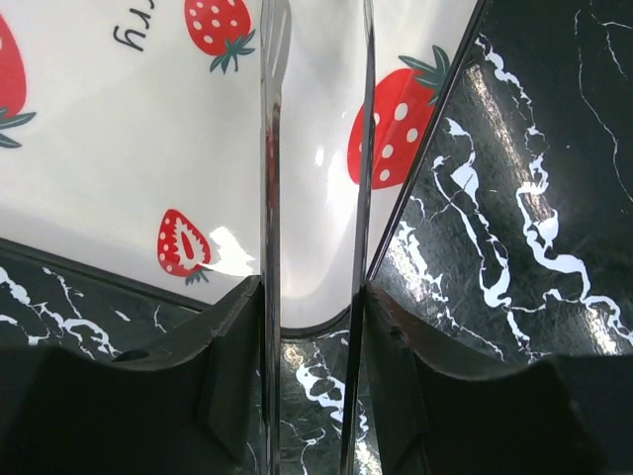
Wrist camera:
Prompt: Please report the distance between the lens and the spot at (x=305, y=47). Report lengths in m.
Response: 0.200 m.

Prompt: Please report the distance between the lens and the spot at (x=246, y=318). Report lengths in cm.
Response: 11.4 cm.

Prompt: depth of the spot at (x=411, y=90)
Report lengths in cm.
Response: 20.6 cm.

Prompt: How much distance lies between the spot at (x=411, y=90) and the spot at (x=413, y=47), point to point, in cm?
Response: 2.2 cm.

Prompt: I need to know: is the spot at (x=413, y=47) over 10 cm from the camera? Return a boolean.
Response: True

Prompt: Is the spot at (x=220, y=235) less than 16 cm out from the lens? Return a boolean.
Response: False

